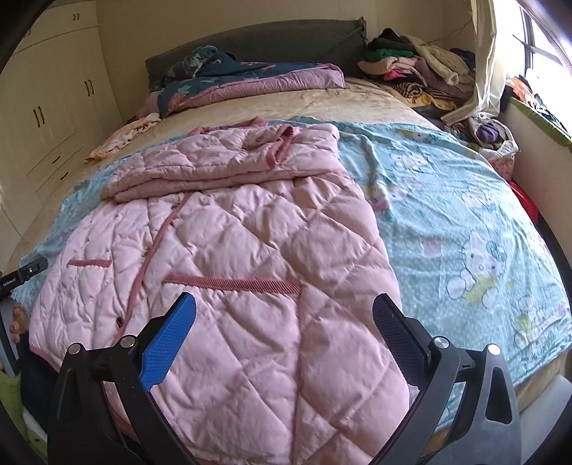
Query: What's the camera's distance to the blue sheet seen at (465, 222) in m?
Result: Looks like 0.241 meters.
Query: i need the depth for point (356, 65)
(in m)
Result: It's roughly 1.404 meters from the lens.
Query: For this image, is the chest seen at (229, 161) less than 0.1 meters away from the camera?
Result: No.
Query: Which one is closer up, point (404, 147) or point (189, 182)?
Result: That would be point (189, 182).
